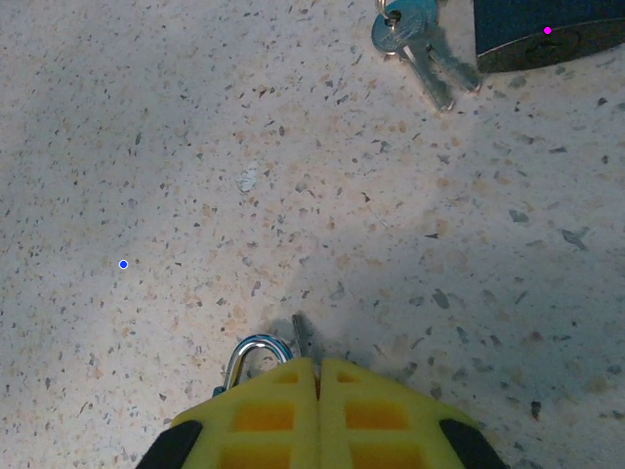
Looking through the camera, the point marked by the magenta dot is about 84 millimetres away.
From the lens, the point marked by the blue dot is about 147 millimetres away.
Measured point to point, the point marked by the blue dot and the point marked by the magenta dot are 151 millimetres apart.
